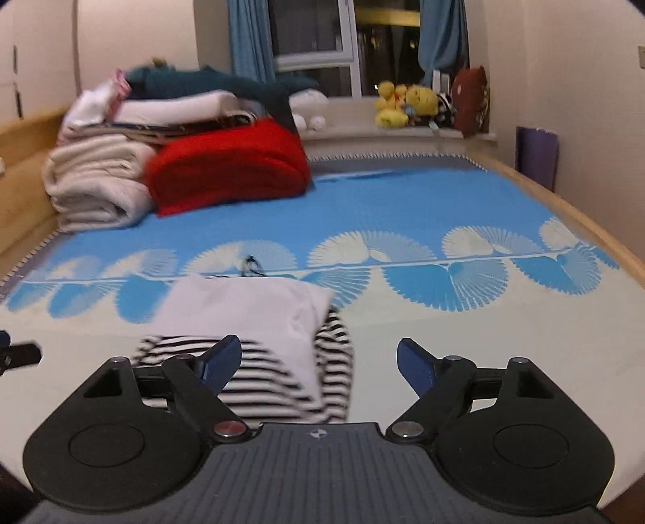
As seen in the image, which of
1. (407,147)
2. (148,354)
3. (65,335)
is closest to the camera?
(148,354)

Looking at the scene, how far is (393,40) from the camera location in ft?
5.63

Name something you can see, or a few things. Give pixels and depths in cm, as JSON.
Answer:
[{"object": "dark red cushion", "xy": [472, 101], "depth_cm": 118.2}]

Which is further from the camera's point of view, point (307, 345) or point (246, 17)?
point (246, 17)

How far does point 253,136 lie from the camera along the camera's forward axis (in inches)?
36.27

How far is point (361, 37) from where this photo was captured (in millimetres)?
1714

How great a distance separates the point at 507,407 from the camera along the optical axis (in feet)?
0.19

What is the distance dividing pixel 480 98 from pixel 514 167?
38.1 centimetres

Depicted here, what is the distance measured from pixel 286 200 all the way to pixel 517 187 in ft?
2.79

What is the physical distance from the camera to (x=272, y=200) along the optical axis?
989 millimetres

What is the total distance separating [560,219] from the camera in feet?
2.25

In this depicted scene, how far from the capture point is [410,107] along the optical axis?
1322 mm

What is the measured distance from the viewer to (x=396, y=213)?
2.697 feet

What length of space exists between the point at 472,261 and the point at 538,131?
0.98 meters

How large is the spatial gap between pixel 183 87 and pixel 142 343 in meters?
1.04

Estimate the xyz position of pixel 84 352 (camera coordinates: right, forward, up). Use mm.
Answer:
(-459, 437, -160)

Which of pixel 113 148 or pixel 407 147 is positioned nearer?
pixel 113 148

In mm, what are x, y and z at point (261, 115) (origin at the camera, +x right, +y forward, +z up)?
(-230, 1043, 597)
